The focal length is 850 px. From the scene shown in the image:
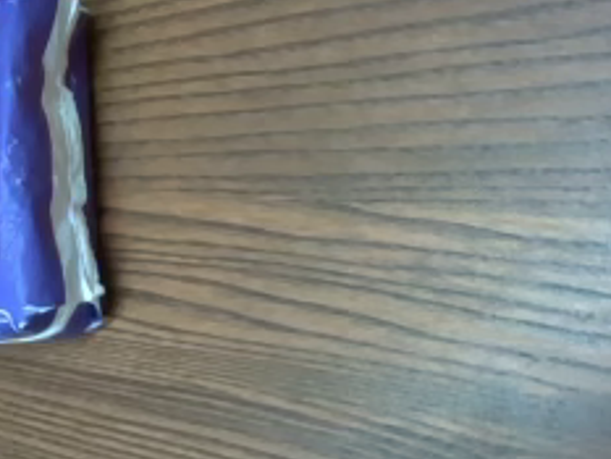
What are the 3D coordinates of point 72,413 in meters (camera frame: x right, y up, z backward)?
(-0.094, -0.074, -0.328)

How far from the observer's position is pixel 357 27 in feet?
1.016

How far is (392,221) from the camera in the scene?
0.970 ft

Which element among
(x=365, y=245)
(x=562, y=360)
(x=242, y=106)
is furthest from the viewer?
(x=242, y=106)

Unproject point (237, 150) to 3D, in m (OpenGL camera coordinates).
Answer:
(-0.026, 0.029, -0.319)

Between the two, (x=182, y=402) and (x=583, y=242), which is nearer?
(x=583, y=242)

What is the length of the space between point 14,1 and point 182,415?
0.162 meters

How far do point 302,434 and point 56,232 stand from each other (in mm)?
112

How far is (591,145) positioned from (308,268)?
9.7 cm

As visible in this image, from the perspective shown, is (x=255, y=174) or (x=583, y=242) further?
(x=255, y=174)

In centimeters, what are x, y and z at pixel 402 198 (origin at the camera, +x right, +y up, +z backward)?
(3.1, 1.0, -29.6)

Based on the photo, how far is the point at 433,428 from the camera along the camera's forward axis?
0.923 ft

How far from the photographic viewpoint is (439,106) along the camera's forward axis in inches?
11.65

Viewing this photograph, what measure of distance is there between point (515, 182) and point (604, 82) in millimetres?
39

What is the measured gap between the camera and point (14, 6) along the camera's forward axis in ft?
0.970

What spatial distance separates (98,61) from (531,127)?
0.170m

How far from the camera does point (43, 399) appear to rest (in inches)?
13.13

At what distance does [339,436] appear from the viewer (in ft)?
0.955

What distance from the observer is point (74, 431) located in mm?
327

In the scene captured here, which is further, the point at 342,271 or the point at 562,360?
the point at 342,271

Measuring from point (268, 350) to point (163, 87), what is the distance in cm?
11.1

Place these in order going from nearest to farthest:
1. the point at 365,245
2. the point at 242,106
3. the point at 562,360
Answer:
the point at 562,360, the point at 365,245, the point at 242,106

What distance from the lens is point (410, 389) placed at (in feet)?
0.937
